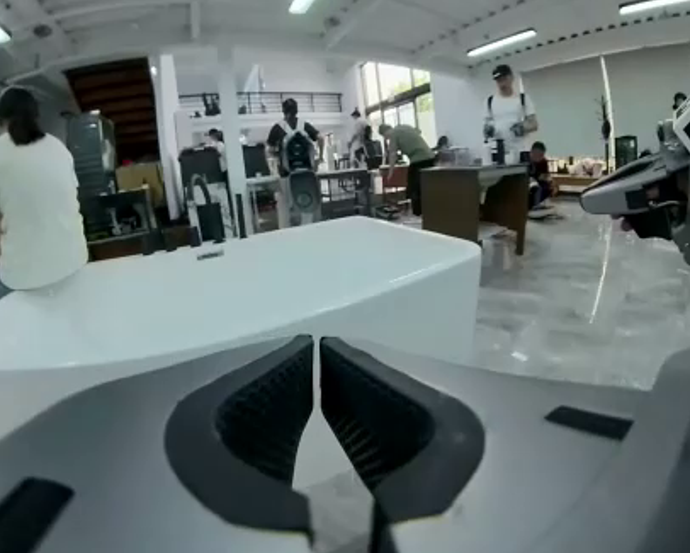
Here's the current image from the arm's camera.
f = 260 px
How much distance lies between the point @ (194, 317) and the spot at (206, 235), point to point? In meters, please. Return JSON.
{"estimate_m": 2.44}
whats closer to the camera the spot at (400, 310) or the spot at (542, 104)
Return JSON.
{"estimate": "spot at (400, 310)"}
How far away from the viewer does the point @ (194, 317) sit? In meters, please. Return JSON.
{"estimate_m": 0.46}
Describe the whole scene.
This is a wide-angle view of a bright, white-walled indoor workspace with a glossy tiled floor, where several people are standing, bending or sitting around desks and equipment. A large, smooth white surface stretches across the middle of the view, with a person in a white top at its left end. A gripper with dark, ridged jaws fills the foreground, and part of another grey and black device shows at the right edge.
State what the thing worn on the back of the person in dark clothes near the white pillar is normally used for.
Carrying belongings
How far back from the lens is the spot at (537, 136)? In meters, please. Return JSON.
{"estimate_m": 4.11}
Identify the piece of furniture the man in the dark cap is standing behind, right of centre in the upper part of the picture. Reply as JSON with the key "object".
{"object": "desk"}
